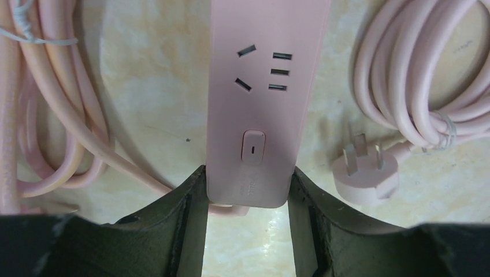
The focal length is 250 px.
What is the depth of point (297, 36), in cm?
9.0
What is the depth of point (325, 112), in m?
0.147
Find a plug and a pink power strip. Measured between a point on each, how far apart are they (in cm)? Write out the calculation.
Plug: pixel (364, 169), depth ~ 13.7 cm
Pink power strip: pixel (267, 31), depth ~ 8.9 cm
Offset across the image ~ 8.0 cm
Depth offset = 13.7 - 8.9 = 4.8 cm
Distance = sqrt(offset across the image**2 + depth offset**2) = sqrt(8.0**2 + 4.8**2) = 9.3 cm
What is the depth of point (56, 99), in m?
0.116
